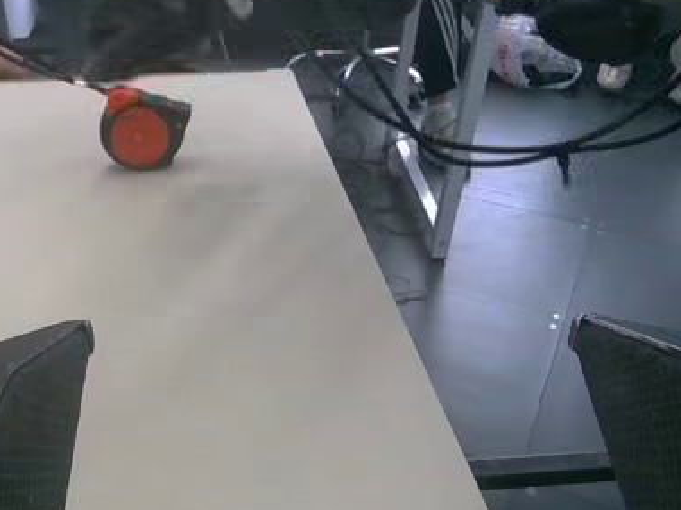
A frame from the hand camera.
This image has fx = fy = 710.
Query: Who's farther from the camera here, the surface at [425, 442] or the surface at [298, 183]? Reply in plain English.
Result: The surface at [298, 183], I'd say.
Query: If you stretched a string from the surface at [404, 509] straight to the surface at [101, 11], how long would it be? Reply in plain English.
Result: They're about 356 millimeters apart.
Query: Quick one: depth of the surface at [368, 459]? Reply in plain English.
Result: Roughly 330 millimeters.
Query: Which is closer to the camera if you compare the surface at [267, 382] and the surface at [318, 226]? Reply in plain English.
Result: The surface at [267, 382] is nearer the lens.
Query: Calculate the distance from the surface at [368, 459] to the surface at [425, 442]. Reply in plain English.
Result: Around 30 millimeters, point to point.
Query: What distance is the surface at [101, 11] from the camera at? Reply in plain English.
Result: I'd say 454 millimeters.
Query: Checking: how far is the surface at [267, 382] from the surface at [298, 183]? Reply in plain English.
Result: approx 228 millimeters
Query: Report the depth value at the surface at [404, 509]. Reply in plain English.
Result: Close to 309 millimeters.
